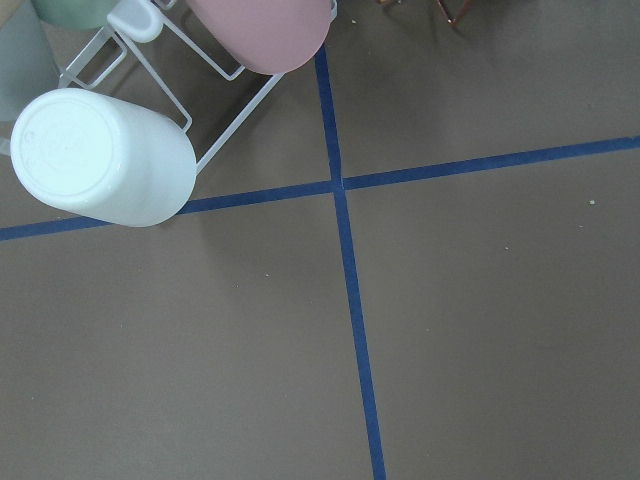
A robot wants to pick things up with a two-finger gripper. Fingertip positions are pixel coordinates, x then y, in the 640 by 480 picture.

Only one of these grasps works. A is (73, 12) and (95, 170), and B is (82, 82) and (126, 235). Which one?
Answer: B

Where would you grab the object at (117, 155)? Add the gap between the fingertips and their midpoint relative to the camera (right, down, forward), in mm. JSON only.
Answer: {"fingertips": [[89, 234], [131, 85]], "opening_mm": 82, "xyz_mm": [-111, -43, 246]}

